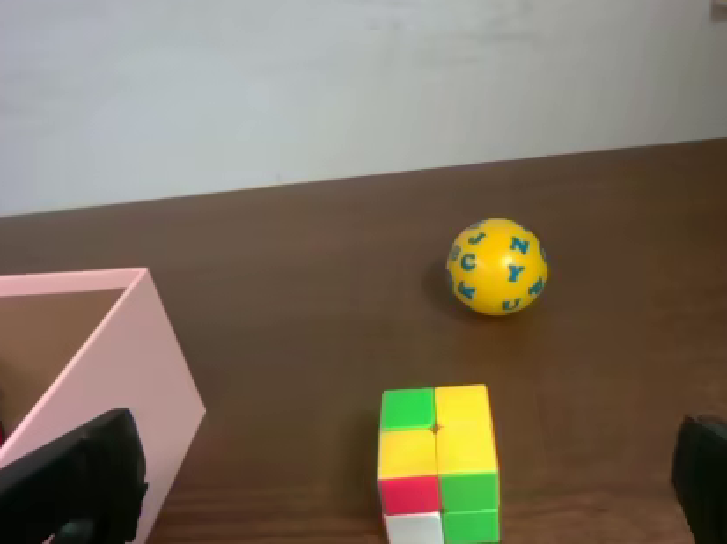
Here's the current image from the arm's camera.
- the box vs the ball farther: The ball
- the ball real width: 6.3 centimeters
- the colour cube at (439, 462) z-depth: 23.3 centimeters
